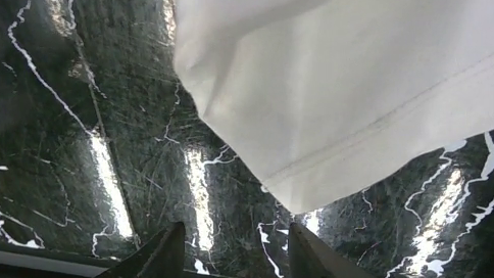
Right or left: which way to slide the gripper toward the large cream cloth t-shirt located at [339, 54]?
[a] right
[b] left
[a] right
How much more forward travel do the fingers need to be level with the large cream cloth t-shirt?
2.3 centimetres
